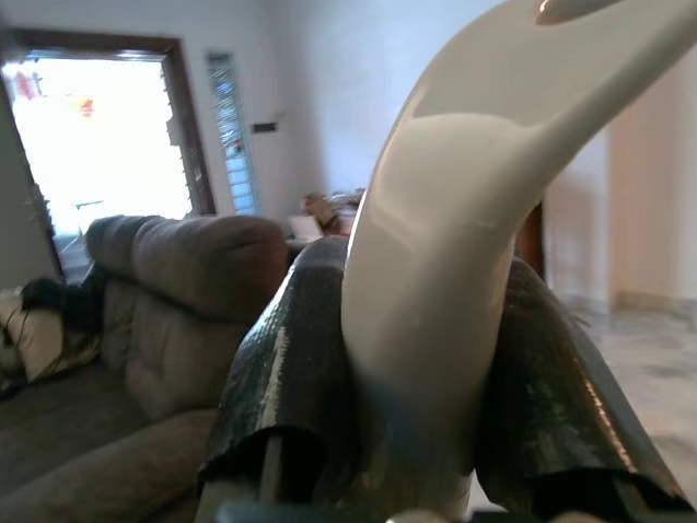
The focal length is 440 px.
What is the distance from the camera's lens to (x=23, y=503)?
792mm

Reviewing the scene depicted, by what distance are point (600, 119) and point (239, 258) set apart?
876mm

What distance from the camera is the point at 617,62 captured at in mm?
65

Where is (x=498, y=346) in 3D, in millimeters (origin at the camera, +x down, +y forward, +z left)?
(12, 61, -21)

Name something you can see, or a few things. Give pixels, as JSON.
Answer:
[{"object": "cream broom handle", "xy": [459, 219]}]

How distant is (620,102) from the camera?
68 millimetres

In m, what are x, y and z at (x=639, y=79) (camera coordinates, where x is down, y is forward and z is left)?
(-0.027, 0.066, -0.043)

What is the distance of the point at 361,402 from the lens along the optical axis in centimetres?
6.1

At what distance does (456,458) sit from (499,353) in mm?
16

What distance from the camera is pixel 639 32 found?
65 millimetres

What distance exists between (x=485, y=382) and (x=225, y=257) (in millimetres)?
894

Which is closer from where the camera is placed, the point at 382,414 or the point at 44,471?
the point at 382,414

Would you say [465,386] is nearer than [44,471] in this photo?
Yes

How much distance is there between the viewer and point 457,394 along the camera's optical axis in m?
0.059

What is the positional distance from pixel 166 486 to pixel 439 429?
35.87 inches

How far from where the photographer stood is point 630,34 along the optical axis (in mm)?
65

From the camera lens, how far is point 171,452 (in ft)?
2.770
